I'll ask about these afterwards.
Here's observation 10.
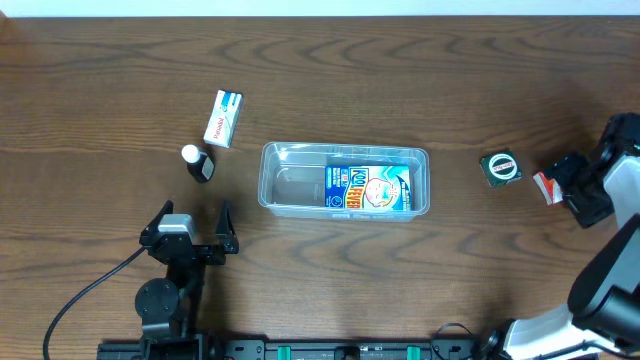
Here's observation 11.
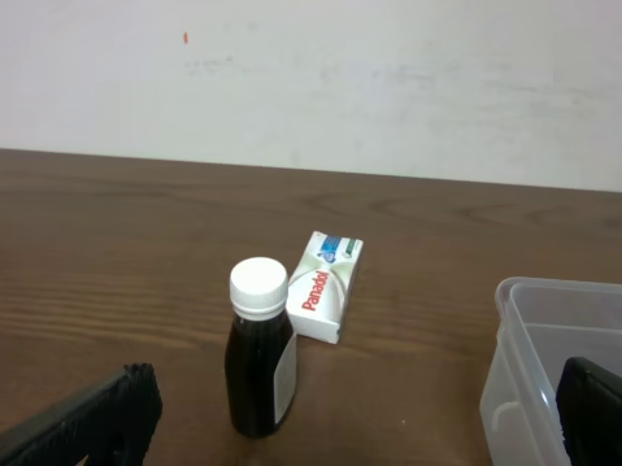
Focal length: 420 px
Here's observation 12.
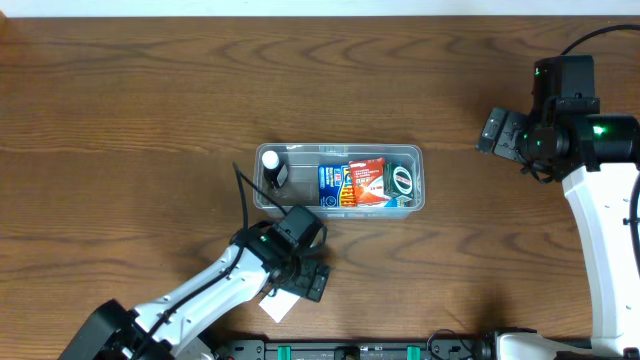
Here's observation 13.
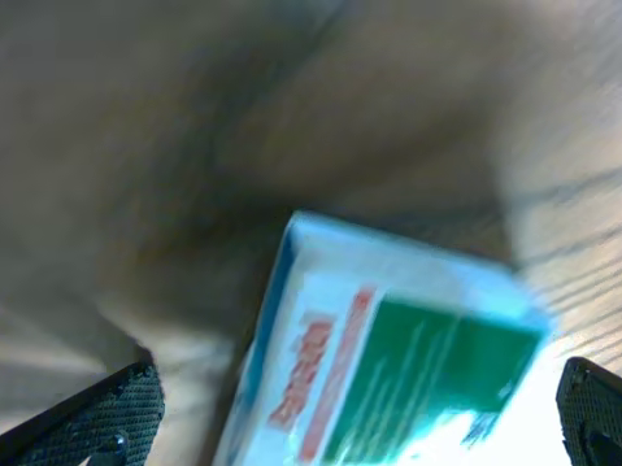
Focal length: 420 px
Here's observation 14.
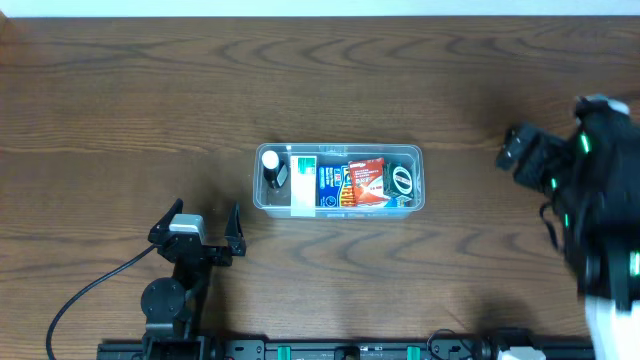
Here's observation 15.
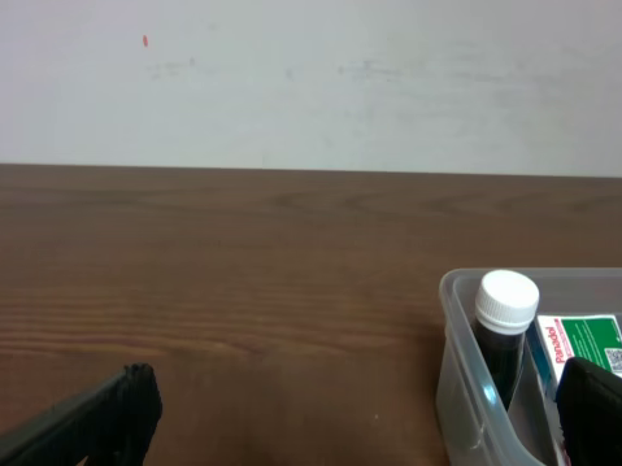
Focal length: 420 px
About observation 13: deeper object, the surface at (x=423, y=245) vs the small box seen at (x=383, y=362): the surface at (x=423, y=245)
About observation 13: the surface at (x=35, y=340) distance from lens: 0.09 m
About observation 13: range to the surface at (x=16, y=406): 0.10 m
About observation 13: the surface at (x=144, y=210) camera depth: 0.08 m
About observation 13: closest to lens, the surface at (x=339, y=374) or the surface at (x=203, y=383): the surface at (x=339, y=374)
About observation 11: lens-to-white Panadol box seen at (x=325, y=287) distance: 0.35 m
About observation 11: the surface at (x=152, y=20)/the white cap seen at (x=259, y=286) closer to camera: the white cap seen at (x=259, y=286)
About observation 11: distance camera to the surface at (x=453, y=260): 0.44 m
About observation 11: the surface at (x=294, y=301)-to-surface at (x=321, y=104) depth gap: 0.24 m
